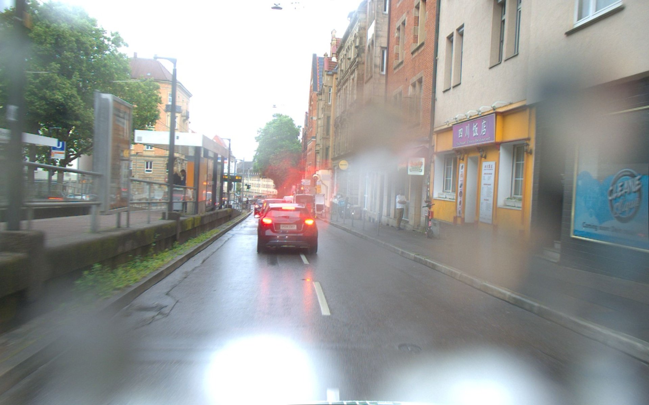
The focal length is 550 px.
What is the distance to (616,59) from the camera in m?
9.85

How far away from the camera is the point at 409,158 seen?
73.8 ft

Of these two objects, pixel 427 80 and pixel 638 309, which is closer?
pixel 638 309

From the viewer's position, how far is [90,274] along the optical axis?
768cm

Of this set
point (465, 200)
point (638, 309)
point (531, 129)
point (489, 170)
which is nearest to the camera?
point (638, 309)

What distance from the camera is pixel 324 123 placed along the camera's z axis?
62.5 meters

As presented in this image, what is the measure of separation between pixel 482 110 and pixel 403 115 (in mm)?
11918

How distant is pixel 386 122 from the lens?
31.5 m

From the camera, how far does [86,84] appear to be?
45207 mm

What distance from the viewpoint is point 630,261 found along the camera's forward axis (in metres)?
9.60

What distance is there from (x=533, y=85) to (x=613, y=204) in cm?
399

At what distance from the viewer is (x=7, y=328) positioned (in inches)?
210

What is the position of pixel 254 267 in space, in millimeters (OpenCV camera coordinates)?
(-1743, 1507, 12611)

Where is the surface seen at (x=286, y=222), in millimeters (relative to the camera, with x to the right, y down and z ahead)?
(-1195, 629, 15180)

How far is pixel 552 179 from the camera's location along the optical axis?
1300 centimetres

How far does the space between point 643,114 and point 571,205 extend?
8.19 ft

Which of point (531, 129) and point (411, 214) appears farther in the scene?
point (411, 214)

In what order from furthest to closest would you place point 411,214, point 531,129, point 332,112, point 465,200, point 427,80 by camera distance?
point 332,112 > point 411,214 > point 427,80 > point 465,200 > point 531,129

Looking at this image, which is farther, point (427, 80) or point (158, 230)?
point (427, 80)

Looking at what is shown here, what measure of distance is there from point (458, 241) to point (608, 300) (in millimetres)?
10323

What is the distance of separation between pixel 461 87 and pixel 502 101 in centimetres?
360

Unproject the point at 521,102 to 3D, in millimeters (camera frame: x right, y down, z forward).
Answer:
(5008, -2429, 14304)

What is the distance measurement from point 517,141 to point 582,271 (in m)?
4.15
